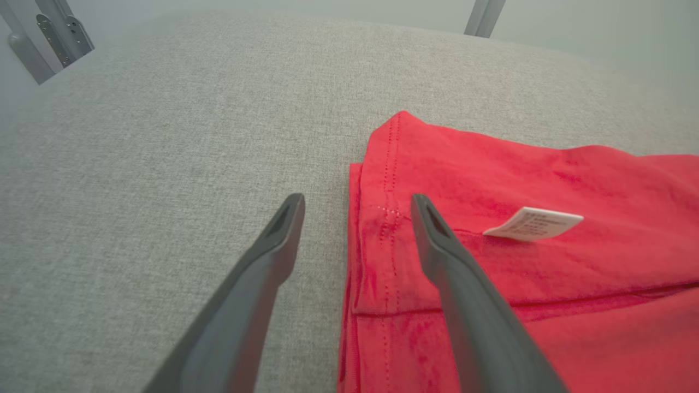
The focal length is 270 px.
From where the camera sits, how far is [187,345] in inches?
2.13

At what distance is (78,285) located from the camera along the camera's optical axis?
0.114 m

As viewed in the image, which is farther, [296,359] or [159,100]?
[159,100]

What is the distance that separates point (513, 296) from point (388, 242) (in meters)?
0.060

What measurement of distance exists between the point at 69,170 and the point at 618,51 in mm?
1079

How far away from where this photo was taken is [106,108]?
0.188 metres

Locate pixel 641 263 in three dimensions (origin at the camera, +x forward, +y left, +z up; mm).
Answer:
(123, -142, -39)

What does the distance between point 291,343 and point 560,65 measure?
40.4 cm

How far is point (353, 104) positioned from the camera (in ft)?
0.684

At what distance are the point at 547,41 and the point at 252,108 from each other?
31.86 inches

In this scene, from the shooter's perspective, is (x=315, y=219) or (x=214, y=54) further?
(x=214, y=54)

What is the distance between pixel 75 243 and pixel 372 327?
0.150 meters

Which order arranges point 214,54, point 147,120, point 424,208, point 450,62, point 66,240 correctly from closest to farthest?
point 424,208 < point 66,240 < point 147,120 < point 214,54 < point 450,62

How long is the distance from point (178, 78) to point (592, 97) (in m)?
0.387

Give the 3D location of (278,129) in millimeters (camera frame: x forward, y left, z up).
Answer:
(184, 50, 39)

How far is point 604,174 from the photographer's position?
169 mm

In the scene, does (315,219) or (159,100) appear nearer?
(315,219)

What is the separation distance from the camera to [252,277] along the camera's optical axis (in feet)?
0.227

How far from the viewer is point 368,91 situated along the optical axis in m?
0.222

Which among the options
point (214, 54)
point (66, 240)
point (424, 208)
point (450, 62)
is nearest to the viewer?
point (424, 208)

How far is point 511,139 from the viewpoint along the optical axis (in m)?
0.198

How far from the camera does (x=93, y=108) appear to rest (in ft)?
0.618

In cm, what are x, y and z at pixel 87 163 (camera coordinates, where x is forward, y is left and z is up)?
(15.4, 16.1, 1.3)
